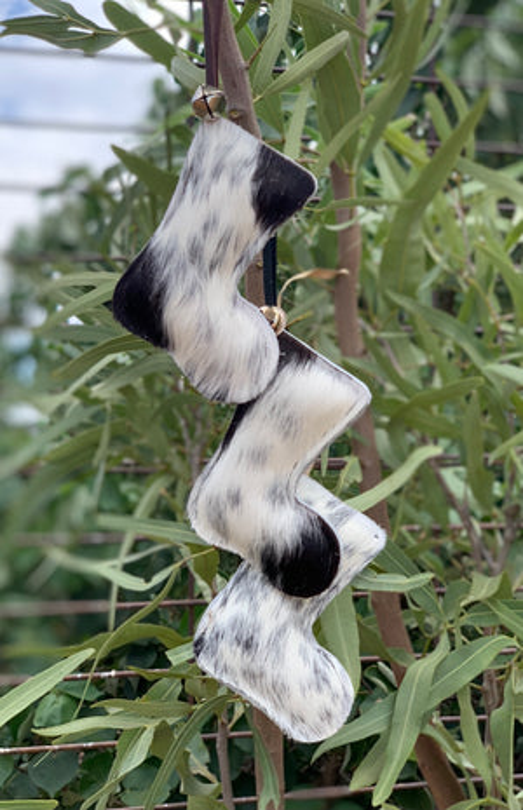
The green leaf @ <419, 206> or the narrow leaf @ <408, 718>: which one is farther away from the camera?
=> the green leaf
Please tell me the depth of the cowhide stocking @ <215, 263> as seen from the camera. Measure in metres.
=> 0.557 m
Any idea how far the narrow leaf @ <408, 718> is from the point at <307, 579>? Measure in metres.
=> 0.114 m
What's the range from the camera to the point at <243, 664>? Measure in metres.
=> 0.565 m
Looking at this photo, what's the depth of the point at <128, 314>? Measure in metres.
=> 0.559 m
